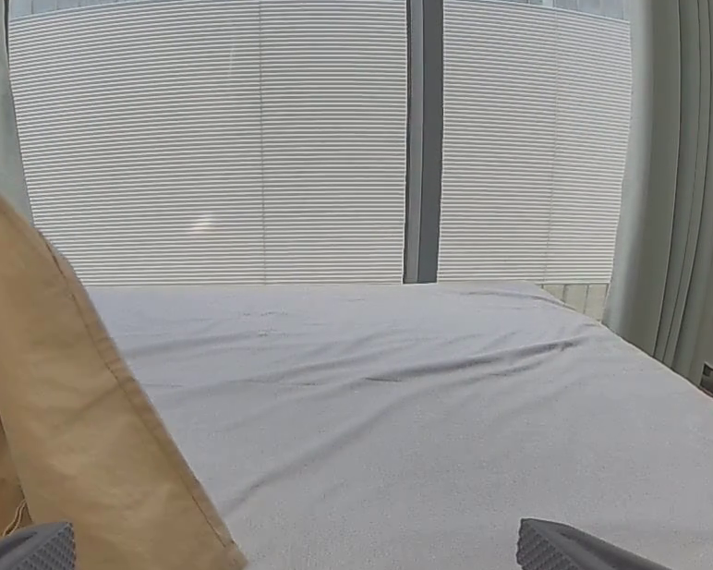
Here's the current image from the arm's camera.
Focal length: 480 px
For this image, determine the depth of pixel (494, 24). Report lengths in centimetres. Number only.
140
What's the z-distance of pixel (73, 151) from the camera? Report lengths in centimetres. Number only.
138
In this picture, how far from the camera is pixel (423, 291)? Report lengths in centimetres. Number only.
144
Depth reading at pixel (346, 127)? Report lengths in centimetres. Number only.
153
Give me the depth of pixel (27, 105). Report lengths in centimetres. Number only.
131
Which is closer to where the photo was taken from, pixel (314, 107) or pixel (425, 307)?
pixel (425, 307)
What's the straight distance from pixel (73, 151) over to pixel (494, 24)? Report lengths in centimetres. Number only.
143
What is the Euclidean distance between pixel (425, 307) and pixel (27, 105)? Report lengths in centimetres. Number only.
143
